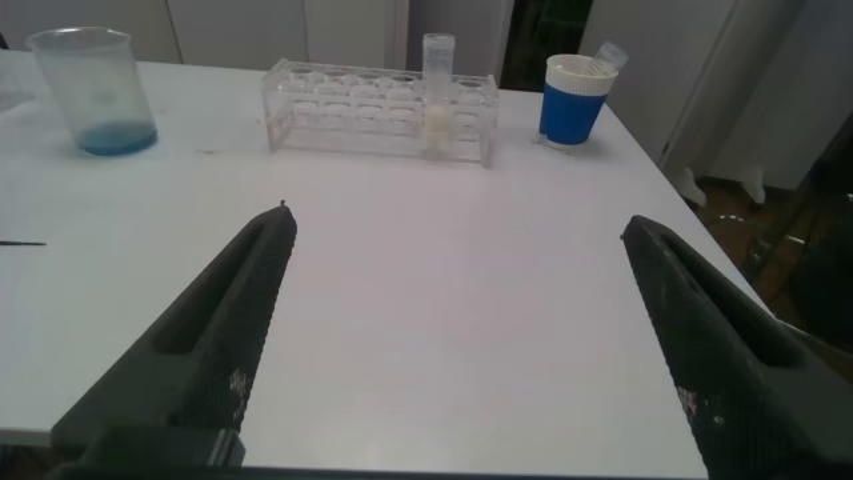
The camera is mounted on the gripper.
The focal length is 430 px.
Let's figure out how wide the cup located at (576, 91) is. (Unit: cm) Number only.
6.7
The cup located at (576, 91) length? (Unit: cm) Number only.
10.6
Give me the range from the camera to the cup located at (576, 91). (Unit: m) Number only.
0.459
